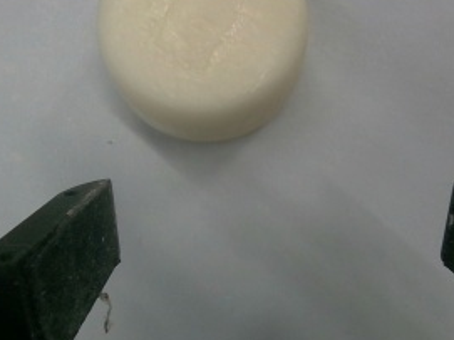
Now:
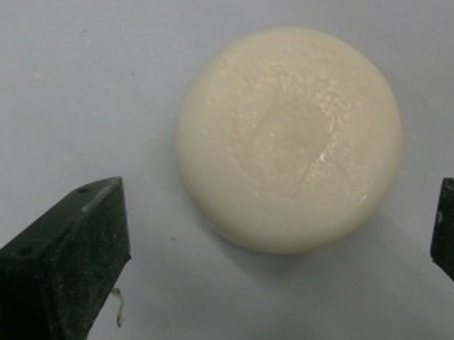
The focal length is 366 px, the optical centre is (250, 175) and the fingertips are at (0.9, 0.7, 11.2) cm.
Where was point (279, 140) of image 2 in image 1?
[190, 18]
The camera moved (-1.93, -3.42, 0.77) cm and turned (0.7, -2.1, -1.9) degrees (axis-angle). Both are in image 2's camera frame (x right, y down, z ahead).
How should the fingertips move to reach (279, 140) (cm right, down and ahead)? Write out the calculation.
Same point in image 1: (190, 18)
Lens distortion: small
Corrected for the turn = (190, 18) rotated by (-0.7, 2.1, 1.9) degrees = (209, 22)
Disparity in y = 22 - 140 = -118 px
Pixels from centre = 22 - 175 = -153 px
Depth = (focal length * move down - pixels from centre * move ahead) / disparity = (366 * (-3.42) - (-153) * 0.77) / (-118) = (-1251.72 - (-117.81)) / (-118) = -1133.91 / (-118) = 9.6 cm
Right of the camera = (x - centre x) * depth / focal length = (279 - 250) * 9.6 / 366 = 0.8 cm
Down from the camera = (y - centre y) * depth / focal length = (140 - 175) * 9.6 / 366 = -0.9 cm
Offset = (right, down, depth) - fingertips = (0.8, -0.9, 9.6) - (0.9, 0.7, 11.2) = (-0.1, -1.6, -1.6) cm
If I closed now, would that point be between the fingertips? no
